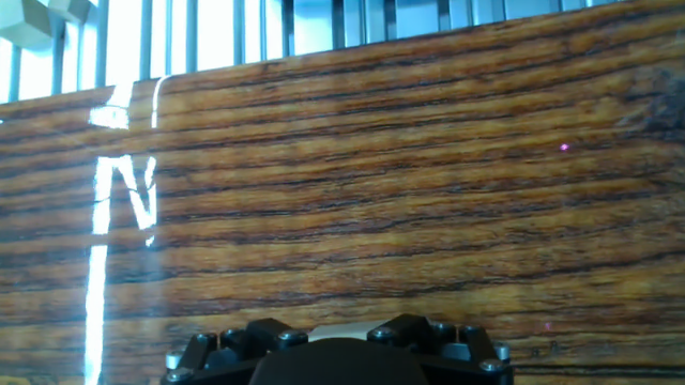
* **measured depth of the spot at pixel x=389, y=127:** 356 millimetres
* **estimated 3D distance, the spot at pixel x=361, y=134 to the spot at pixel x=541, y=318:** 177 millimetres
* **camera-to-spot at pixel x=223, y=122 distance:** 378 millimetres
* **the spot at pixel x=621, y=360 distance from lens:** 311 millimetres
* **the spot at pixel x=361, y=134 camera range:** 358 millimetres
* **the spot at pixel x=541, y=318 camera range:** 322 millimetres
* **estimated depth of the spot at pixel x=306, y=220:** 356 millimetres
